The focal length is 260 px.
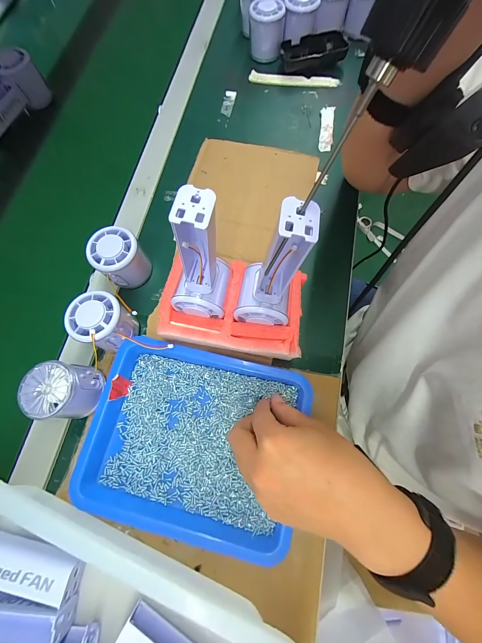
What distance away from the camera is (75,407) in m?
0.27

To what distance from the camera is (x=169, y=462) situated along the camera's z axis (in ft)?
0.90

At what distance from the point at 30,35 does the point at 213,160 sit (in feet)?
1.92

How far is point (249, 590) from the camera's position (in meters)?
0.27

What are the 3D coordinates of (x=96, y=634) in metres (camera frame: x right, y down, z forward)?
(-0.130, 0.282, 0.233)

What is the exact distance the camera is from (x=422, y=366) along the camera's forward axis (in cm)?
27.2

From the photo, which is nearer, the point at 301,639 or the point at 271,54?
the point at 301,639

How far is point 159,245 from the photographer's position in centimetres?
36.1

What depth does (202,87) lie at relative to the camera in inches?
15.95

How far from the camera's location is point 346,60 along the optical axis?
42.6 cm

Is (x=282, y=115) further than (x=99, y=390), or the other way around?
(x=282, y=115)

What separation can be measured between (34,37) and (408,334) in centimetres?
93.9

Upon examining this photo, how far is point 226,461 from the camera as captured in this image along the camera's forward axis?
267 millimetres

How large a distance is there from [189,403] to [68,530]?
0.14 meters

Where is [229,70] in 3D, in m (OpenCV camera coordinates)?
(-0.020, -0.419, 0.430)

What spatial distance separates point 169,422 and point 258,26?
59.8 centimetres

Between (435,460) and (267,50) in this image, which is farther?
(267,50)

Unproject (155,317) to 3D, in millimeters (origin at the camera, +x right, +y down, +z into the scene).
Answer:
(-108, -5, 325)

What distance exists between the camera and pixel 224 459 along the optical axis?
268 millimetres

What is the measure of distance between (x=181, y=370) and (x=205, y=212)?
188 mm

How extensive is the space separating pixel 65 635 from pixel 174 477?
0.15m

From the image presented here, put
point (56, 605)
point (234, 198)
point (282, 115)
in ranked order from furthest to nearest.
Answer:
point (282, 115), point (234, 198), point (56, 605)

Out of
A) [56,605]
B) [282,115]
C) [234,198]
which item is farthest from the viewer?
[282,115]
